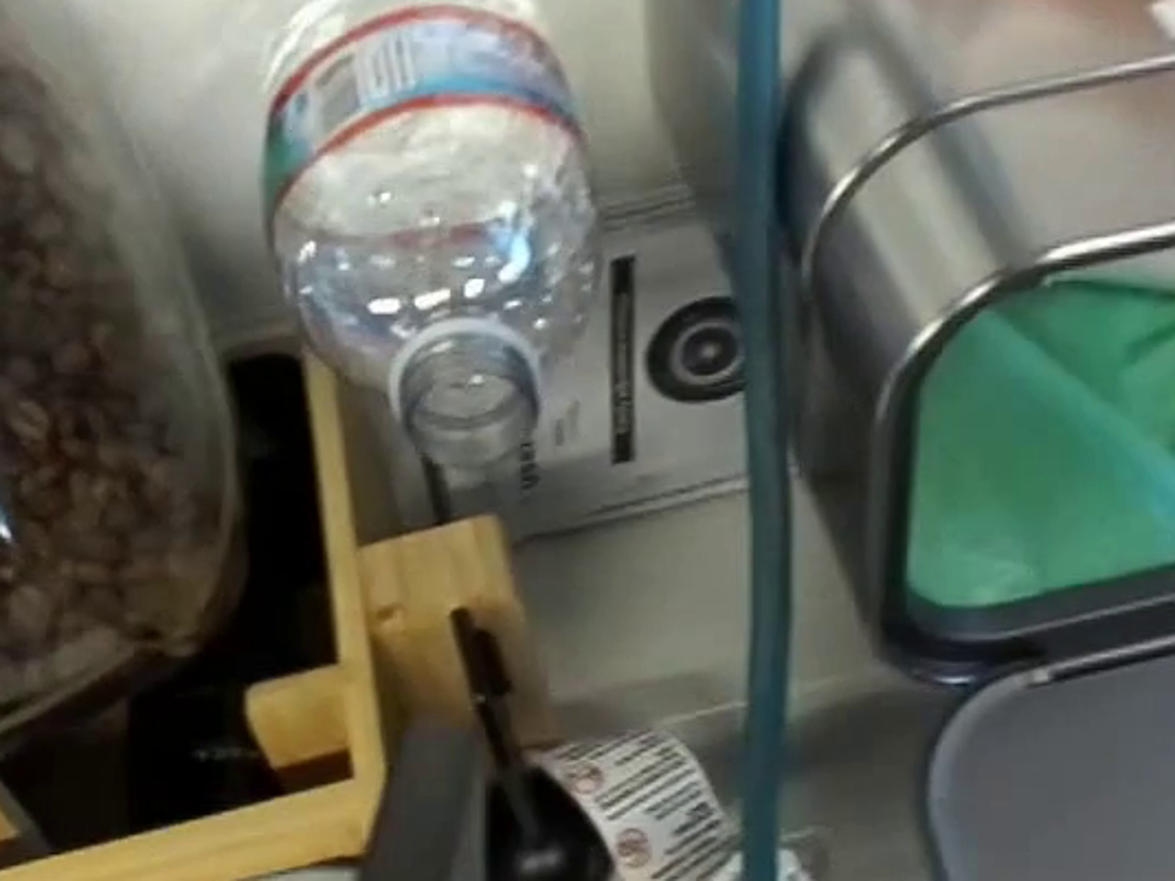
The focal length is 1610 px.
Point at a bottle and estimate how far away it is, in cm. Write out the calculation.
Location: (429, 179)
Edge pixels: (266, 175), (576, 121)
Size in pixels = sqrt((576 - 266)^2 + (175 - 121)^2) = 315 px
Actual size ≈ 6.7 cm
Distance from the camera = focal length * actual size / size in pixels = 1610 * 6.7 / 315 = 34.2 cm
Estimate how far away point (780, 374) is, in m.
0.34
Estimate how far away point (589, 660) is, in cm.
55.0
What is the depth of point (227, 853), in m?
0.39
